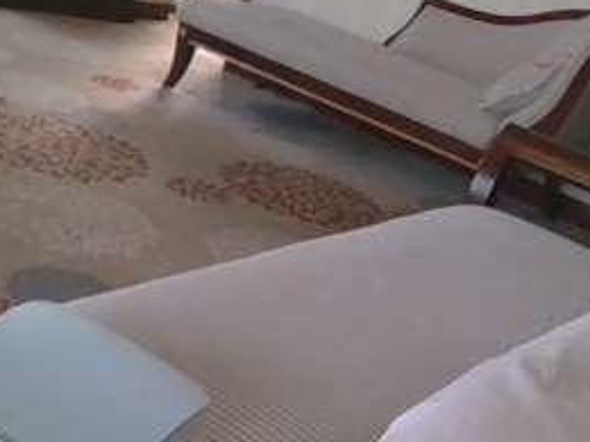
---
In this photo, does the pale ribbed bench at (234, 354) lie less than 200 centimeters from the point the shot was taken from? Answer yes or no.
yes

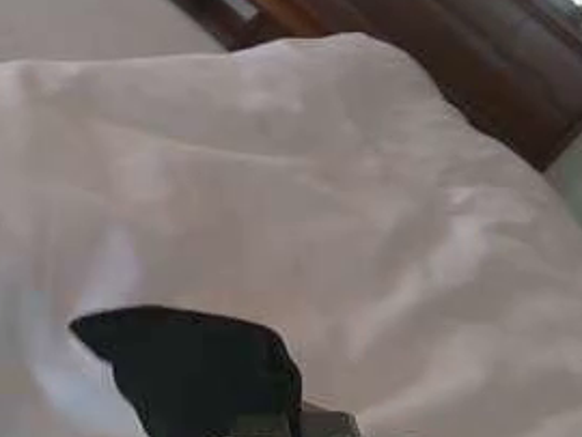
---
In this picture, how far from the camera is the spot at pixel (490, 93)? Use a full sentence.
From the viewpoint of this photo, the spot at pixel (490, 93) is 296 centimeters away.

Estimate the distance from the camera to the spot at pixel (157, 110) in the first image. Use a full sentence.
From the lens, the spot at pixel (157, 110) in the first image is about 341 centimeters away.

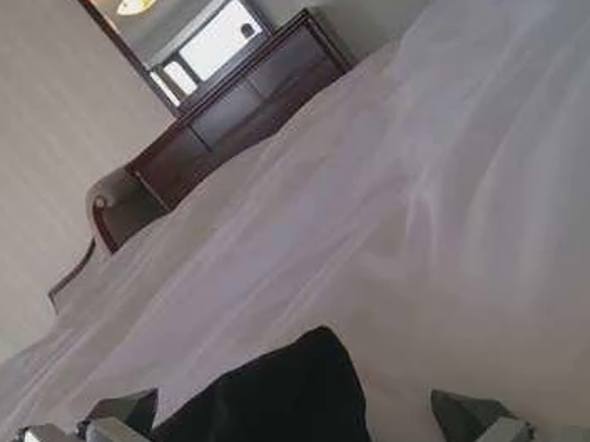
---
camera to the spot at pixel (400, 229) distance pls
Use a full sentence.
The z-distance from the camera to the spot at pixel (400, 229) is 30 centimeters.

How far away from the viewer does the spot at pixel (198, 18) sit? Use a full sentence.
The spot at pixel (198, 18) is at a depth of 340 centimeters.

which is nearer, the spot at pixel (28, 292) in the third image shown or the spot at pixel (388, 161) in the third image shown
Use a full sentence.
Between the spot at pixel (28, 292) in the third image shown and the spot at pixel (388, 161) in the third image shown, the lens is nearest to the spot at pixel (388, 161) in the third image shown.

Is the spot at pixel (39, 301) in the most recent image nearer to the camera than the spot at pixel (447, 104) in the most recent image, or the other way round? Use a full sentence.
Between the spot at pixel (447, 104) in the most recent image and the spot at pixel (39, 301) in the most recent image, the one closer to the camera is the spot at pixel (447, 104) in the most recent image.

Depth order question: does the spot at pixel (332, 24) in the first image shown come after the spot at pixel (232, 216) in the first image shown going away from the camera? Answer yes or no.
yes

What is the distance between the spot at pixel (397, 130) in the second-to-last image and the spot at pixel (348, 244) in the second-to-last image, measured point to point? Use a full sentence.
Measured point to point, the spot at pixel (397, 130) in the second-to-last image and the spot at pixel (348, 244) in the second-to-last image are 54 centimeters apart.

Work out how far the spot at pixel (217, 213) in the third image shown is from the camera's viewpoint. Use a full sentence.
Relative to the camera, the spot at pixel (217, 213) in the third image shown sits at a depth of 85 centimeters.

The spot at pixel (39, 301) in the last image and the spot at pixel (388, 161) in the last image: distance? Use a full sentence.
The distance from the spot at pixel (39, 301) in the last image to the spot at pixel (388, 161) in the last image is 399 centimeters.

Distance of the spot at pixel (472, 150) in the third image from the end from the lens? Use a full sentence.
The camera sees the spot at pixel (472, 150) in the third image from the end at a depth of 311 centimeters.

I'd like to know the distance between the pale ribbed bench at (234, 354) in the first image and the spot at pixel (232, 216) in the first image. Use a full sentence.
The pale ribbed bench at (234, 354) in the first image and the spot at pixel (232, 216) in the first image are 172 centimeters apart.

